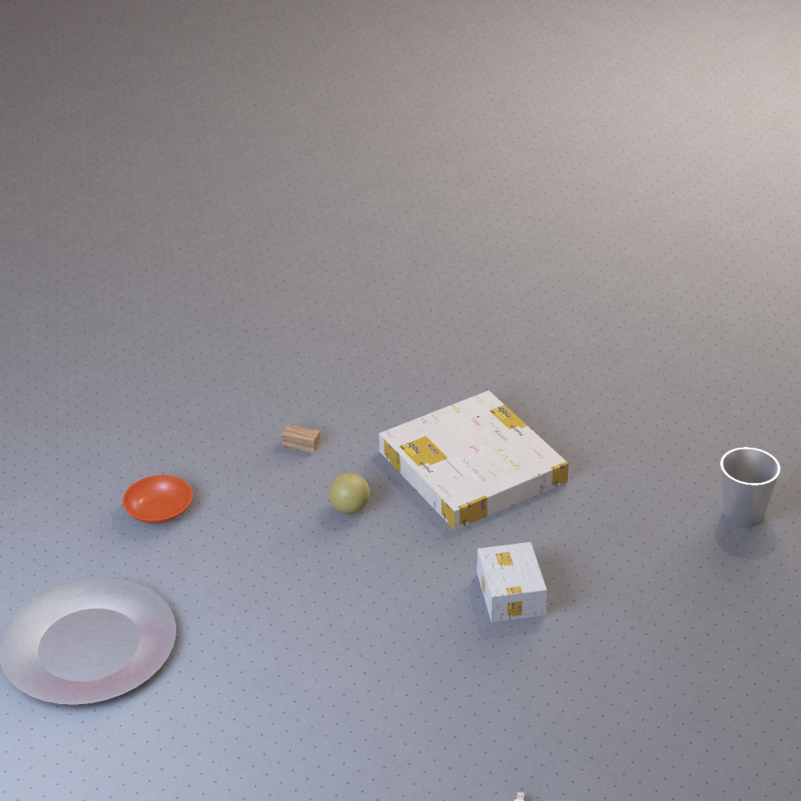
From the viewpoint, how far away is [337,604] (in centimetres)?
216.1

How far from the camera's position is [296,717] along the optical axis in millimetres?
2006

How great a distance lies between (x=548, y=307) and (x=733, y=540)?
620mm

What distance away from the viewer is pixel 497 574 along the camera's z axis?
2.133 metres

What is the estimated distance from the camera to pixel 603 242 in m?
2.869

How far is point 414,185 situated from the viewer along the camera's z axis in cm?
304.1

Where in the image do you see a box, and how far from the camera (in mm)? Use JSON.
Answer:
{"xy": [472, 459], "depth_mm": 2340}

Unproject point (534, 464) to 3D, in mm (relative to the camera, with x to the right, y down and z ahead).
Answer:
(193, 93, 2327)

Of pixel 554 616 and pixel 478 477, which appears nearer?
pixel 554 616

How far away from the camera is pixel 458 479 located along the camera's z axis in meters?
2.305

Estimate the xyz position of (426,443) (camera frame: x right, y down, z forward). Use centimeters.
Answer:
(3.8, 6.3, 237.1)

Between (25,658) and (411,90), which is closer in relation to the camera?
(25,658)

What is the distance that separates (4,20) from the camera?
3.665 m

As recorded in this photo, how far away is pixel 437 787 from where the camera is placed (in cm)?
191.5

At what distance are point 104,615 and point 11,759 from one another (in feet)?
0.826

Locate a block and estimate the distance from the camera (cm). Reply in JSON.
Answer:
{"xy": [300, 438], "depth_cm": 240.6}

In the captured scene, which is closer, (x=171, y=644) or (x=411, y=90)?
(x=171, y=644)

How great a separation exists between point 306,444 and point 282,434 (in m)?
0.040

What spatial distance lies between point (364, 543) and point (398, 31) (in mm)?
1669
